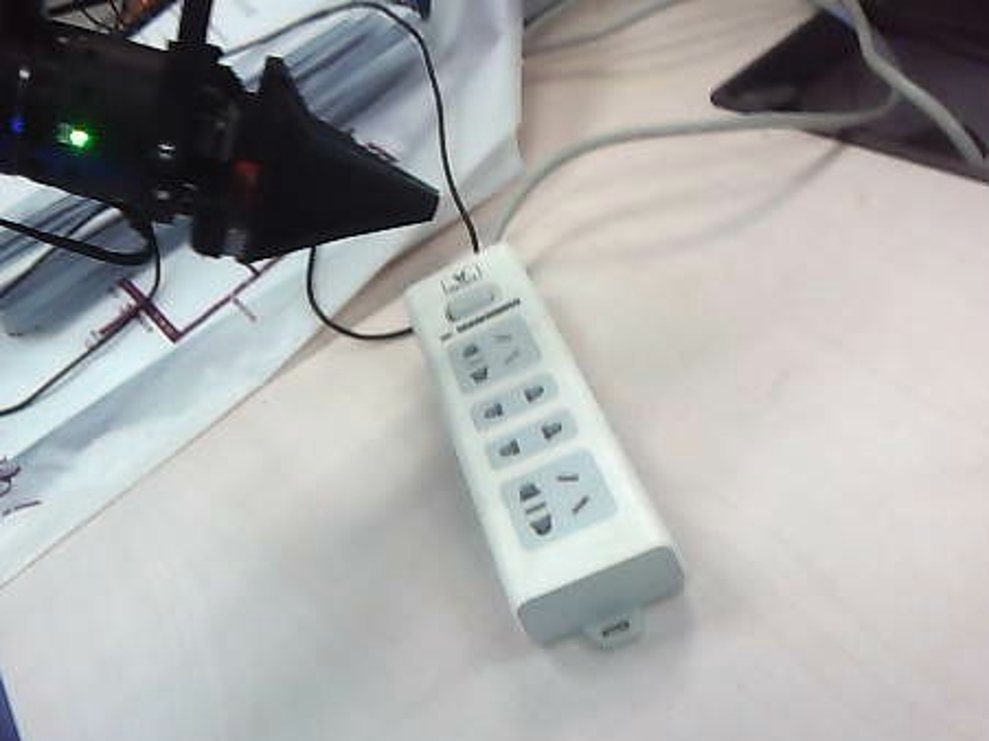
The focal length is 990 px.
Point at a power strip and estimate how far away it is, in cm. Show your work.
Pixel: (577, 538)
Endpoints: (469, 487), (605, 419)
Span in the image = sqrt((605 - 469)^2 + (487 - 419)^2) = 152 px
True span ≈ 5.5 cm
Depth = focal length * true span / span in the image = 990 * 5.5 / 152 = 35.8 cm
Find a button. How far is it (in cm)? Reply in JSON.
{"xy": [465, 303], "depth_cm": 43.7}
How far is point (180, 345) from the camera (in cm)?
53.7
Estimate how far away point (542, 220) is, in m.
0.518
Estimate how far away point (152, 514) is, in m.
0.485
